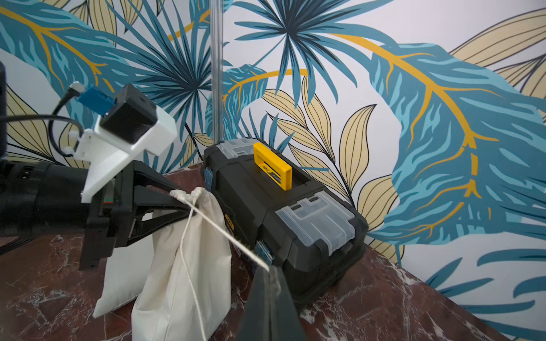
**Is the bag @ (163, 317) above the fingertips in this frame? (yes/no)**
no

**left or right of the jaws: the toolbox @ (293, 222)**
right

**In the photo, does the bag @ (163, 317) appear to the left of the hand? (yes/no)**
yes

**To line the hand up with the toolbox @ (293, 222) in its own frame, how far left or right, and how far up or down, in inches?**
1.5in right, 5.3in down

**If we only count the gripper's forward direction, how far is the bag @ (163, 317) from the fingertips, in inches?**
about 2.2in

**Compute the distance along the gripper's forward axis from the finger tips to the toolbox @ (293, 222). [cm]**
about 19.0cm

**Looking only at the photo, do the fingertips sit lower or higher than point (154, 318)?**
higher

